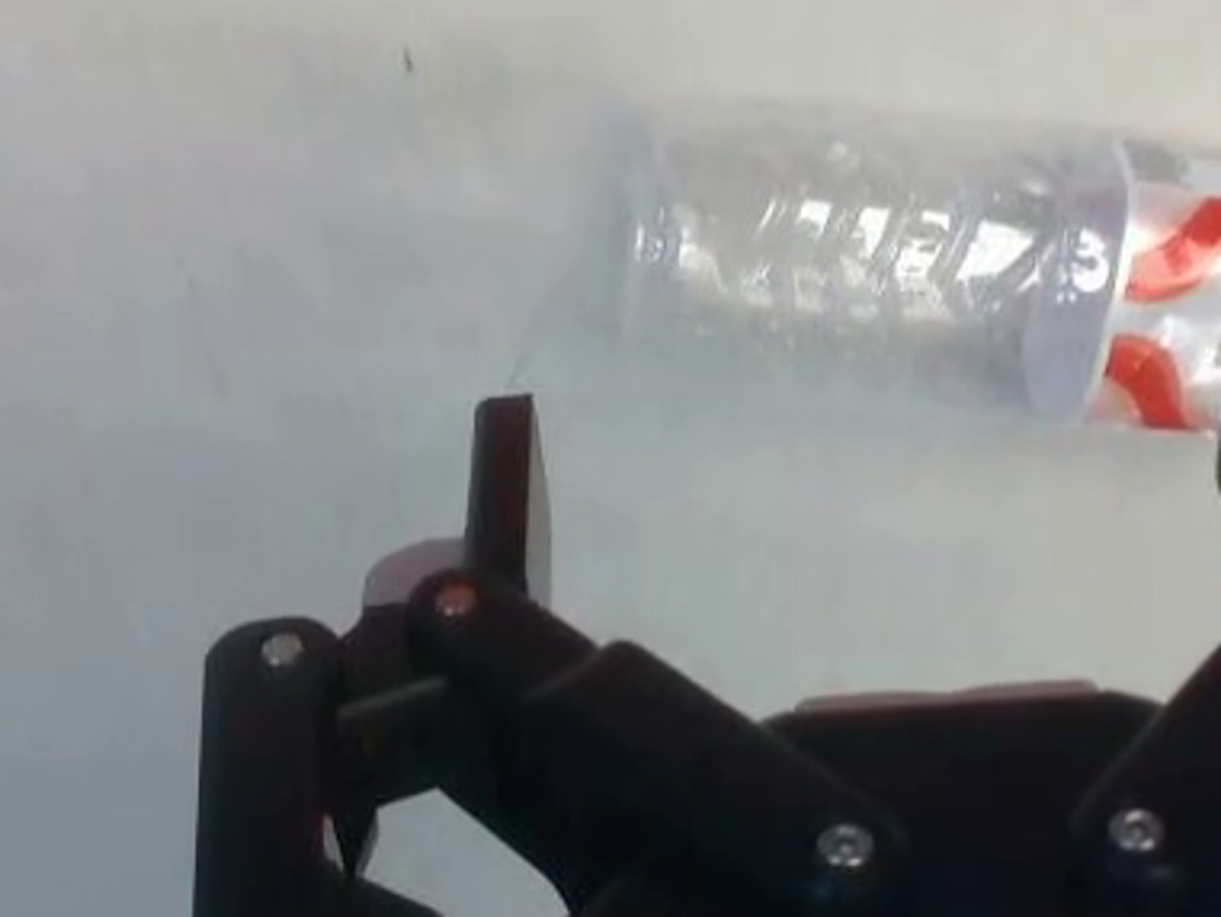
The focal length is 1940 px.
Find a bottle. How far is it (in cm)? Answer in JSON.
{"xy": [1059, 270], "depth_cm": 43.7}
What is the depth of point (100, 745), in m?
0.565
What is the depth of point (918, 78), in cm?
46.8
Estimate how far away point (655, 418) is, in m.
0.514
